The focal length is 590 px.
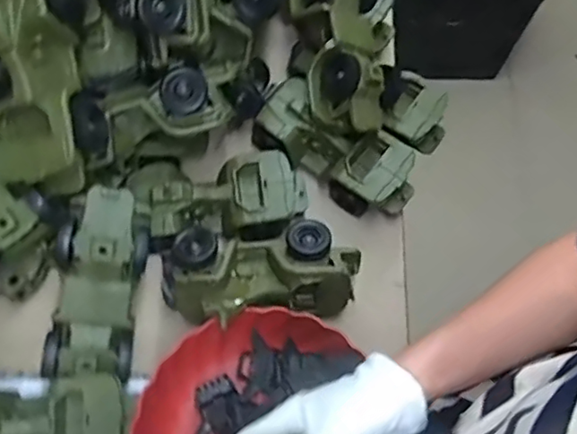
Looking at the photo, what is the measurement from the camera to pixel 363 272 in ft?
2.149

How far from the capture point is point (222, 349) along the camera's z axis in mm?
603

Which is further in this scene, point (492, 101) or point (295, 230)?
point (492, 101)

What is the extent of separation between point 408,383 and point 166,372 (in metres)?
0.273

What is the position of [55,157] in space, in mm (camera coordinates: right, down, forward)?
(-189, -48, 478)

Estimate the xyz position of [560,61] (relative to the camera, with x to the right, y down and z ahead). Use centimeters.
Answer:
(69.5, -39.7, 150.6)

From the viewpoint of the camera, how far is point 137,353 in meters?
0.612

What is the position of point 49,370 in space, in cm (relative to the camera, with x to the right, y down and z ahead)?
(-22.3, 14.4, 55.1)

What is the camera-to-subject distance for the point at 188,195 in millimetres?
599

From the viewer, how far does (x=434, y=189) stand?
1699mm

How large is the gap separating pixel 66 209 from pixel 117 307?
104mm

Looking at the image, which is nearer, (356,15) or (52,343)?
(52,343)

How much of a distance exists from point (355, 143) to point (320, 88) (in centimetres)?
7.1

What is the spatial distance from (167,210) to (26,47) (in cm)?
20.2

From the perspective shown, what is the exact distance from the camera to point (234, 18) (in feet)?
1.926

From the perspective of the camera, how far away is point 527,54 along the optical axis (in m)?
1.480

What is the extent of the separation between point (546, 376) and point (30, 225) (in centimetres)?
42.0

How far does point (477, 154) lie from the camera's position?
5.372 ft

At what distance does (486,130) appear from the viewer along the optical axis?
1592 mm

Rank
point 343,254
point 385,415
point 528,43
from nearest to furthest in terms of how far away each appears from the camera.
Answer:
point 385,415 < point 343,254 < point 528,43

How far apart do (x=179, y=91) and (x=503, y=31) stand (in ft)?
3.221

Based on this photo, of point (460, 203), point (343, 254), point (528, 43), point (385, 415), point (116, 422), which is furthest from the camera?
point (460, 203)
